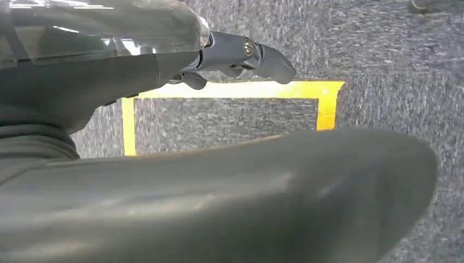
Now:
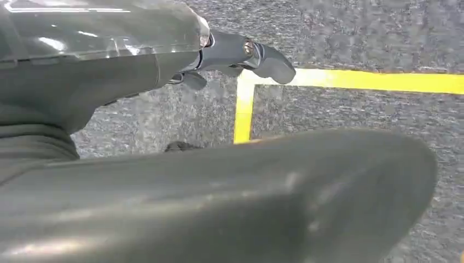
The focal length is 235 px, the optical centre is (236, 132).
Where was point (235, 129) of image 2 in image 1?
hidden
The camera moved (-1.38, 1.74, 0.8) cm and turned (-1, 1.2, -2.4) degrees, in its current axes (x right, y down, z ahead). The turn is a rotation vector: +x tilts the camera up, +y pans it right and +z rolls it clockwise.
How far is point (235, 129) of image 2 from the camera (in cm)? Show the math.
Match in image 1: hidden, so can't triangulate
Estimated depth ≈ 53.3 cm
